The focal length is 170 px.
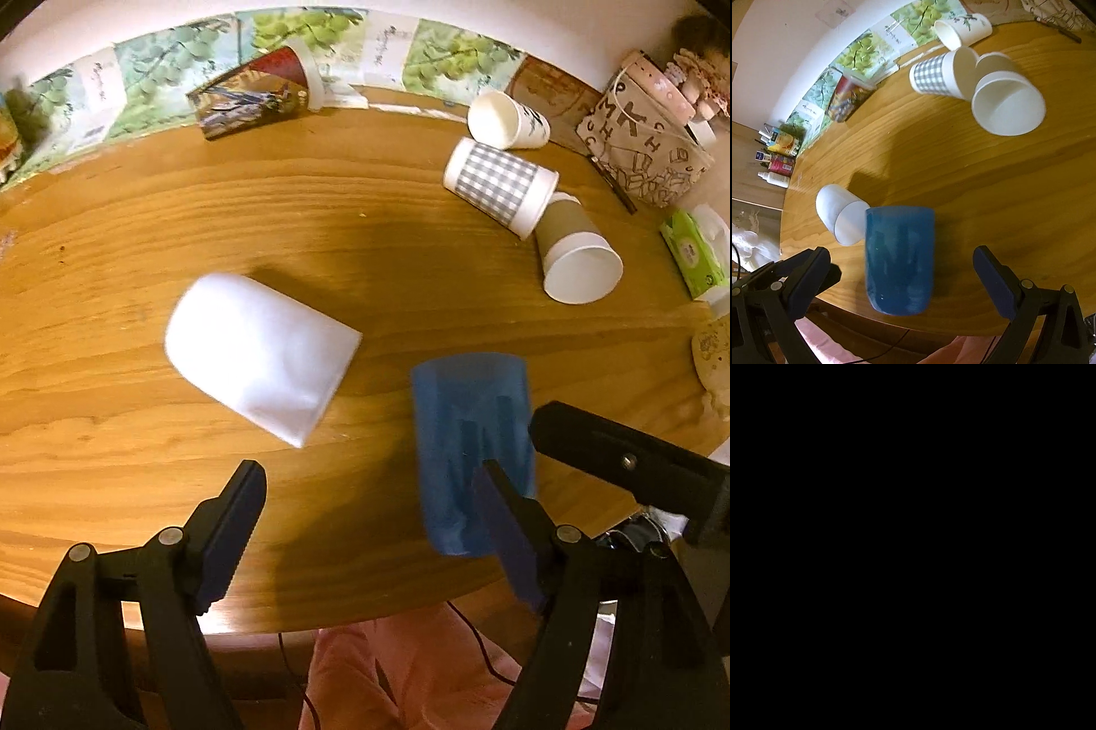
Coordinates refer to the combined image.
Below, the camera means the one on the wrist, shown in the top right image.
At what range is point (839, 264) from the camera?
247 mm

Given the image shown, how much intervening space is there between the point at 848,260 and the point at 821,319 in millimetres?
1447

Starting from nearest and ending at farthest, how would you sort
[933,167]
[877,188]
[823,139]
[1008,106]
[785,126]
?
[1008,106], [933,167], [877,188], [823,139], [785,126]

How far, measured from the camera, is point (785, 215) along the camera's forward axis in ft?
1.556

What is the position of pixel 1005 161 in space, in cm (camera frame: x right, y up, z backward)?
(9.3, 2.2, -15.7)

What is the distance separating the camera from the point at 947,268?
0.156 m

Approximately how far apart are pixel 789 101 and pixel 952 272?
62.5 centimetres

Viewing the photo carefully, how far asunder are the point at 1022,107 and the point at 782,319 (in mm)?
213

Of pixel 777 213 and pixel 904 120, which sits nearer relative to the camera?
pixel 904 120

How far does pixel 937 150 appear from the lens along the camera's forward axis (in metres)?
0.206

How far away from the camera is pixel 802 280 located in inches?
2.46

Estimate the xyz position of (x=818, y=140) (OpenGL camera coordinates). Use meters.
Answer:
(-0.273, 0.126, -0.440)

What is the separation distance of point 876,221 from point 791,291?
101mm

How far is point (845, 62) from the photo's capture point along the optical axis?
1.153 feet

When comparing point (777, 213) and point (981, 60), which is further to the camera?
point (777, 213)

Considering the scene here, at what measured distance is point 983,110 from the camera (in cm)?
14.3

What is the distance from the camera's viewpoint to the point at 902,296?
4.94 inches
